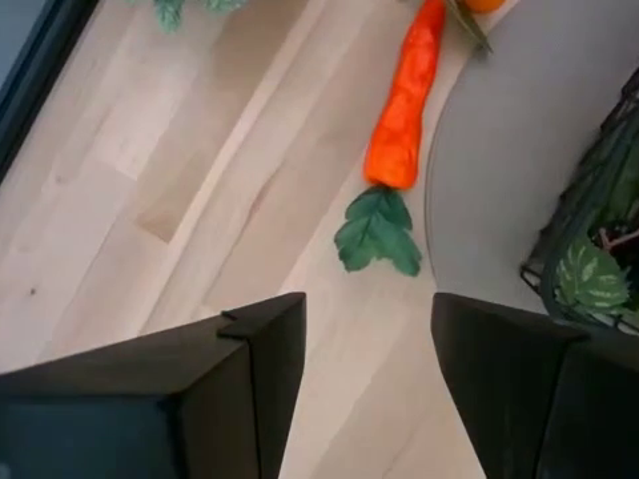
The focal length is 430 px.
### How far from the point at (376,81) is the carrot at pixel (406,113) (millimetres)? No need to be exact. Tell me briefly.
~48mm

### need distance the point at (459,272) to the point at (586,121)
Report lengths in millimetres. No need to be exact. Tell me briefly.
About 140mm, straight-line.

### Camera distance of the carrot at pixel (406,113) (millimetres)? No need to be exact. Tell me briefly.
Approximately 282mm.

